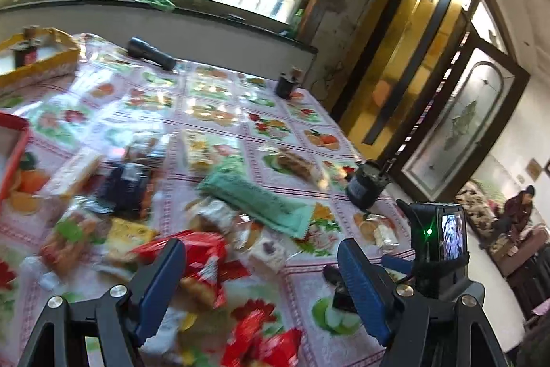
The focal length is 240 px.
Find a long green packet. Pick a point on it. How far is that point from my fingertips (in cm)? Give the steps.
Where the fingertips would meet: at (261, 239), depth: about 13.1 cm
Long green packet: at (288, 216), depth: about 28.7 cm
Forward = object depth - fingertip depth = 28.7 - 13.1 = 15.6 cm
Right of the fingertips: about 3.1 cm
Down from the fingertips: about 1.3 cm
Straight-line distance = sqrt(forward^2 + right^2 + down^2) = sqrt(15.6^2 + 3.1^2 + 1.3^2) = 16.0 cm
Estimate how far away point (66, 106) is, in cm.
26.7
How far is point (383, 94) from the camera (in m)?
1.28
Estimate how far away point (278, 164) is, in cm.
39.6
